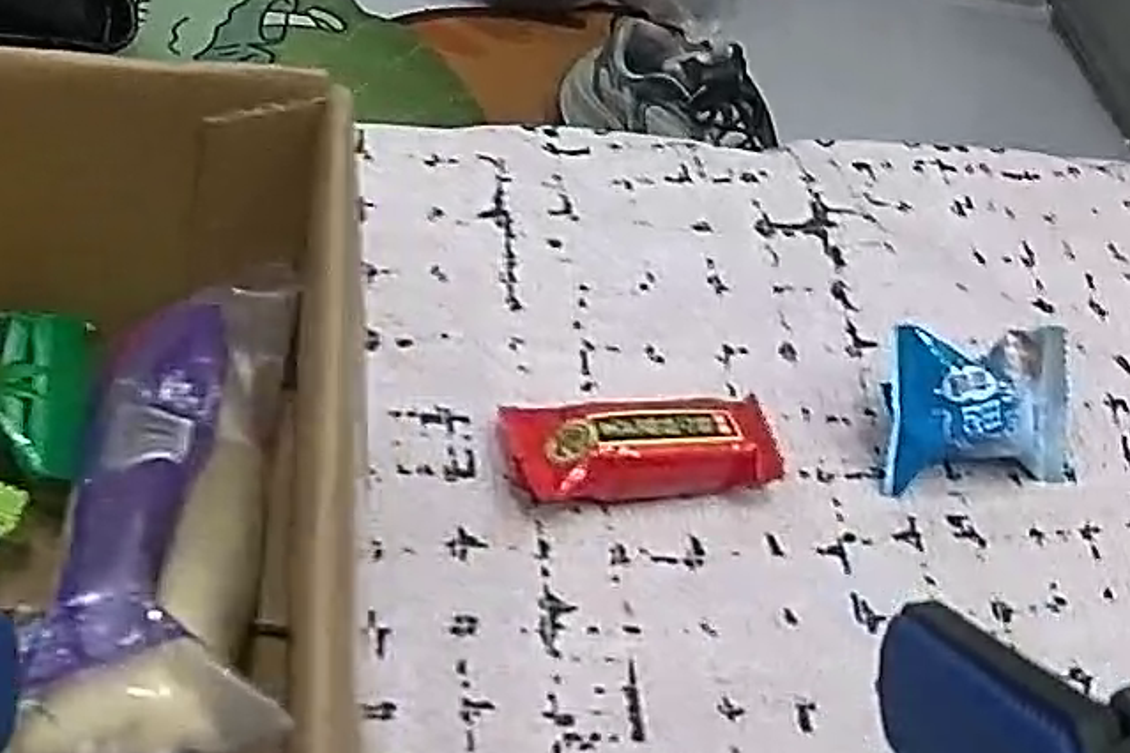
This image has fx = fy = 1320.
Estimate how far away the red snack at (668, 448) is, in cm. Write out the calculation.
Real size ≈ 7.2 cm
Opposite edges: (502, 459), (777, 442)
Size in the image = sqrt((777 - 502)^2 + (459 - 442)^2) = 276 px
Depth = focal length * real size / size in the image = 1320 * 7.2 / 276 = 34.4 cm
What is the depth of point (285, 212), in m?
0.283
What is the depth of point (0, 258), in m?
0.288
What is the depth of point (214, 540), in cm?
23.4
